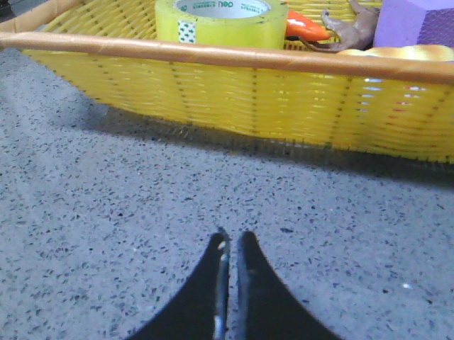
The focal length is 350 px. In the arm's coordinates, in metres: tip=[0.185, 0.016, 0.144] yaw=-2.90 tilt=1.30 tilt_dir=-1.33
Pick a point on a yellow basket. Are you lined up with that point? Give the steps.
Yellow basket: pixel (377, 105)
Going straight down, the gripper lands at: (233, 319)
Offset right in the image ≈ 0.075 m
Offset up in the image ≈ 0.080 m
Image right, in the arm's axes = (cos(yaw), sin(yaw)) = (cos(-2.90), sin(-2.90)) = (-0.971, -0.239)
Image up, in the arm's axes = (-sin(yaw), cos(yaw)) = (0.239, -0.971)
Move = offset right × image right + offset up × image up = 0.075 × (-0.971, -0.239) + 0.080 × (0.239, -0.971) = (-0.054, -0.096) m
New position = tip + move = (0.185, 0.016) + (-0.054, -0.096) = (0.131, -0.080) m
Distance to move = √((-0.054)² + (-0.096)²) = 0.110 m
Lined up (within 0.02 m)? 0.110 ≥ 0.02, so no
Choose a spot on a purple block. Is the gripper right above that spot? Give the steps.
Purple block: pixel (408, 23)
Going straight down, the gripper lands at: (233, 319)
Offset right in the image ≈ 0.150 m
Offset up in the image ≈ 0.217 m
Image right, in the arm's axes = (cos(yaw), sin(yaw)) = (cos(-2.90), sin(-2.90)) = (-0.971, -0.239)
Image up, in the arm's axes = (-sin(yaw), cos(yaw)) = (0.239, -0.971)
Move = offset right × image right + offset up × image up = 0.150 × (-0.971, -0.239) + 0.217 × (0.239, -0.971) = (-0.094, -0.247) m
New position = tip + move = (0.185, 0.016) + (-0.094, -0.247) = (0.091, -0.231) m
Distance to move = √((-0.094)² + (-0.247)²) = 0.264 m
Lined up (within 0.02 m)? 0.264 ≥ 0.02, so no
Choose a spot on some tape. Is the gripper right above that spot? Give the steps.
Tape: pixel (228, 23)
Going straight down, the gripper lands at: (233, 319)
Offset right in the image ≈ 0.003 m
Offset up in the image ≈ 0.187 m
Image right, in the arm's axes = (cos(yaw), sin(yaw)) = (cos(-2.90), sin(-2.90)) = (-0.971, -0.239)
Image up, in the arm's axes = (-sin(yaw), cos(yaw)) = (0.239, -0.971)
Move = offset right × image right + offset up × image up = 0.003 × (-0.971, -0.239) + 0.187 × (0.239, -0.971) = (0.042, -0.182) m
New position = tip + move = (0.185, 0.016) + (0.042, -0.182) = (0.227, -0.166) m
Distance to move = √(0.042² + (-0.182)²) = 0.187 m
Lined up (within 0.02 m)? 0.187 ≥ 0.02, so no
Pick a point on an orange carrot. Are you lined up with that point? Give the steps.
Orange carrot: pixel (300, 26)
Going straight down, the gripper lands at: (233, 319)
Offset right in the image ≈ 0.075 m
Offset up in the image ≈ 0.274 m
Image right, in the arm's axes = (cos(yaw), sin(yaw)) = (cos(-2.90), sin(-2.90)) = (-0.971, -0.239)
Image up, in the arm's axes = (-sin(yaw), cos(yaw)) = (0.239, -0.971)
Move = offset right × image right + offset up × image up = 0.075 × (-0.971, -0.239) + 0.274 × (0.239, -0.971) = (-0.007, -0.284) m
New position = tip + move = (0.185, 0.016) + (-0.007, -0.284) = (0.178, -0.268) m
Distance to move = √((-0.007)² + (-0.284)²) = 0.284 m
Lined up (within 0.02 m)? 0.284 ≥ 0.02, so no
